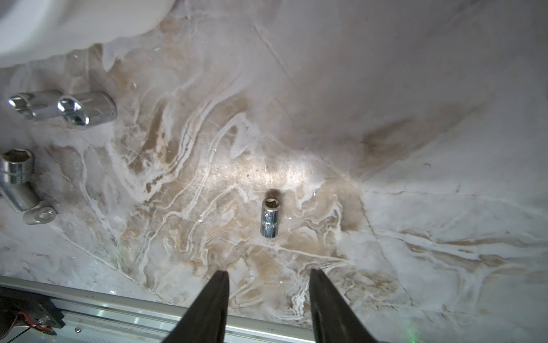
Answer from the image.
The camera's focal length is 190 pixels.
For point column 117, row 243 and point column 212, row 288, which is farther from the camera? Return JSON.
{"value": "point column 117, row 243"}

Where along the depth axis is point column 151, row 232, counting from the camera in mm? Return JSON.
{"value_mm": 183}

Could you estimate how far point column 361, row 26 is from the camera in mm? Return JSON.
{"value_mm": 90}

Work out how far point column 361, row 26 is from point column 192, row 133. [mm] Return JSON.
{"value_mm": 111}

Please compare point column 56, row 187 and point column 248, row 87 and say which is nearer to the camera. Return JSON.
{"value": "point column 248, row 87"}

